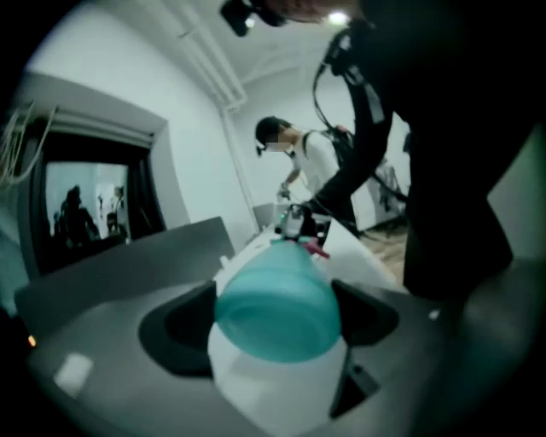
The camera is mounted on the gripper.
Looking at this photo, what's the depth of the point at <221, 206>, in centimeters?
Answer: Around 104.0 centimeters.
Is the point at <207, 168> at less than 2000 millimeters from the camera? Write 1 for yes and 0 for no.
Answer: 1
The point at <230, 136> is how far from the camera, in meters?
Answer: Around 1.563 meters.
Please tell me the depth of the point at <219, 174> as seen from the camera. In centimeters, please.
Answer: Around 116.7 centimeters.
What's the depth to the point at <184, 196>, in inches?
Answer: Around 26.3 inches.
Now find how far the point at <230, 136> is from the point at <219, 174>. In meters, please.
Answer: Around 0.816 meters.
